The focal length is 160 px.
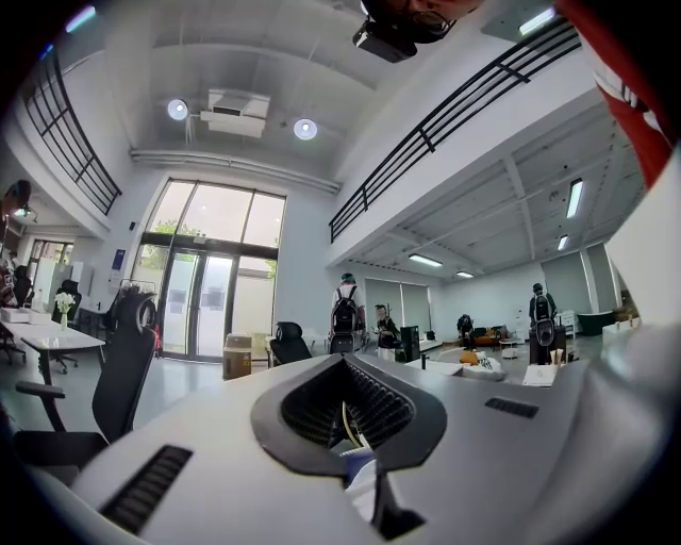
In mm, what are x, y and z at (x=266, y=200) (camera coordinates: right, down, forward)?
(-2145, -2155, 4176)

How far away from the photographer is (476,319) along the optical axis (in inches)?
196.83

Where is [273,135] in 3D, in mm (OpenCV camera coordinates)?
(-1914, -4008, 3566)

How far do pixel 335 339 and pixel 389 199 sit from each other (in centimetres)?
222.9

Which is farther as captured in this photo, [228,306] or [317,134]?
[317,134]

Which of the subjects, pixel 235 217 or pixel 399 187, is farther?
pixel 235 217

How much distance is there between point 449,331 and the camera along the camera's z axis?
583.4 centimetres

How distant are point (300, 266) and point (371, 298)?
7.963ft

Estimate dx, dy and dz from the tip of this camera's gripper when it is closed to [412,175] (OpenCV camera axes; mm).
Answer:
(1037, -1511, 1900)

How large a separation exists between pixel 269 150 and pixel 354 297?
199.83 inches

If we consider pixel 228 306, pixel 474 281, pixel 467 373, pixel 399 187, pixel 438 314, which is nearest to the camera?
pixel 467 373

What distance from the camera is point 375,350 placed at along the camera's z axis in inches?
138.10

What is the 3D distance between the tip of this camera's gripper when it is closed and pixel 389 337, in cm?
336.7

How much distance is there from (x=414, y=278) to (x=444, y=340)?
307.4 cm

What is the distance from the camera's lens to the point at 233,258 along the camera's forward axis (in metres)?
3.498

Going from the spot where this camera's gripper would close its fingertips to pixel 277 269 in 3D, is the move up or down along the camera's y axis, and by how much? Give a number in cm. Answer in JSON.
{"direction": "up", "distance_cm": 17.3}

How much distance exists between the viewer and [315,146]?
161.36 inches

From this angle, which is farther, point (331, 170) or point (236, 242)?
point (331, 170)

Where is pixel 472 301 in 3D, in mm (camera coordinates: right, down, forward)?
(5218, 1065, 5247)

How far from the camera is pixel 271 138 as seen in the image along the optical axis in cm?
364.9

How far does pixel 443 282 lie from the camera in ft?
21.592

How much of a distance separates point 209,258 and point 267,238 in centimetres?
154.1

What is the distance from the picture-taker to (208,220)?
130.29 inches

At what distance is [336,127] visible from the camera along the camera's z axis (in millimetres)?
3562

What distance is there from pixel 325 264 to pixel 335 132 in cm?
386.2

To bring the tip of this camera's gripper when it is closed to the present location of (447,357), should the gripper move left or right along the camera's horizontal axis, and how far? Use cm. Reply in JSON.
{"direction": "right", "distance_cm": 154.9}

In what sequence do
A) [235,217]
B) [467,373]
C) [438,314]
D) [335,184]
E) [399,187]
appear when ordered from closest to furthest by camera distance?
[467,373] < [399,187] < [235,217] < [335,184] < [438,314]
